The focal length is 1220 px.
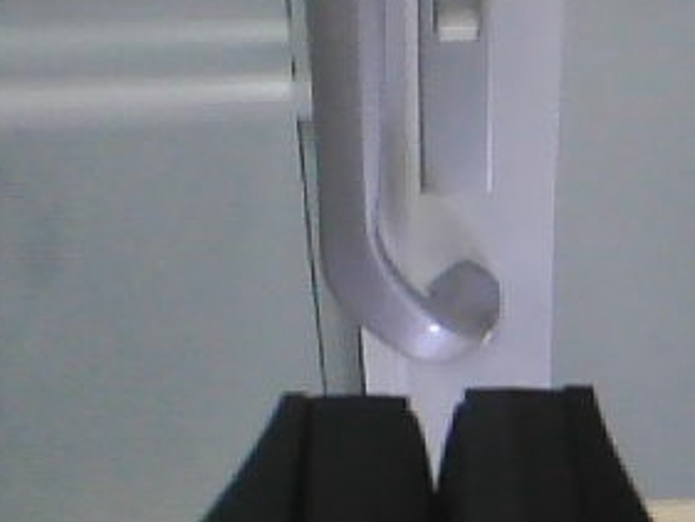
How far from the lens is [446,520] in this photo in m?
0.098

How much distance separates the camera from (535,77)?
39.2 centimetres

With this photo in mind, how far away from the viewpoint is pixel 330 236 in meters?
0.435

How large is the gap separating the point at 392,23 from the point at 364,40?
14 millimetres

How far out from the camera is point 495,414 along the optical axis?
109mm

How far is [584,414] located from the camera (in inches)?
4.43

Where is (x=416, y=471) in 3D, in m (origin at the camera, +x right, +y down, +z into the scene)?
(0.006, 0.018, 0.105)

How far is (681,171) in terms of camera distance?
184.6cm

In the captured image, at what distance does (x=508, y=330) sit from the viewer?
0.450 metres

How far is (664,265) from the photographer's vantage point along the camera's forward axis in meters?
1.674

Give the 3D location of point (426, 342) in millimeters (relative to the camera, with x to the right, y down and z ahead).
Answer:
(27, 28, 417)

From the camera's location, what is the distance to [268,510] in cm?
9.9

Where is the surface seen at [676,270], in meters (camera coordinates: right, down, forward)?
(0.453, 0.014, 1.663)
